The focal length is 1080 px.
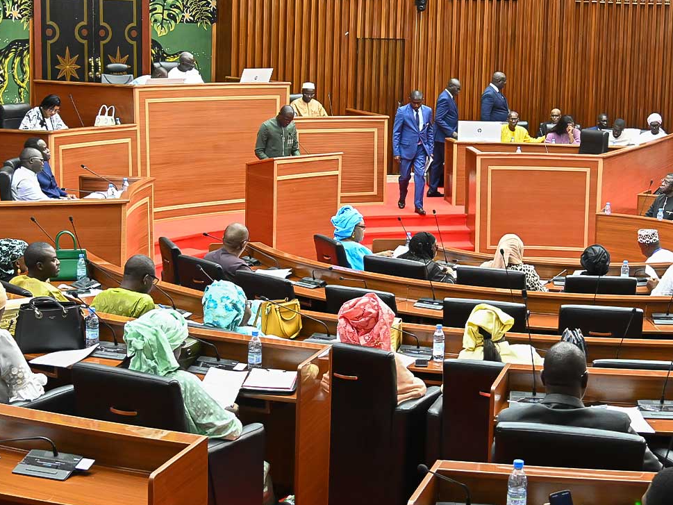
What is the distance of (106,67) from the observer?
1268 centimetres

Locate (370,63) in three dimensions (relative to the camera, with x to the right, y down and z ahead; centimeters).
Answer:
(44, -240, 1374)

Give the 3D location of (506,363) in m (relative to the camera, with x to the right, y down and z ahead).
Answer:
(0.71, 0.46, 4.44)

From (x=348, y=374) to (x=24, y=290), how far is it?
1982mm

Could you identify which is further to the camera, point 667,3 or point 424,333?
point 667,3

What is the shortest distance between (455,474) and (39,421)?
137cm

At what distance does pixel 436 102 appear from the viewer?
1367cm

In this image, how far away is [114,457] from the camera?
3479mm

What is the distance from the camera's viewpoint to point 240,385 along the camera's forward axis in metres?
4.48

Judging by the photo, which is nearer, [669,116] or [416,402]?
[416,402]

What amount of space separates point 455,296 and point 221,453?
9.80 ft

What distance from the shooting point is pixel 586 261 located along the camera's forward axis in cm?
690

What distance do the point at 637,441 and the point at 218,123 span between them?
878 cm

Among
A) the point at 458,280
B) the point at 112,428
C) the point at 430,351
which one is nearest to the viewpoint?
the point at 112,428

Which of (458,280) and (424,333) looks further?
(458,280)

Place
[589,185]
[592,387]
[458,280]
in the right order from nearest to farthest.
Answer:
[592,387], [458,280], [589,185]

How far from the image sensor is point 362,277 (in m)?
6.79

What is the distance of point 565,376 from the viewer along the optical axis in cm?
368

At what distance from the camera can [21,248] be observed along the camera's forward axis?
7.15 meters

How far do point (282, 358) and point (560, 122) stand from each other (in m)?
8.86

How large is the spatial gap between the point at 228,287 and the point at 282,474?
1.30 meters

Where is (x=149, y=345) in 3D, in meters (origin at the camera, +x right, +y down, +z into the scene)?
(-0.71, 0.35, 4.15)

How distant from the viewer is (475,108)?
45.9 feet
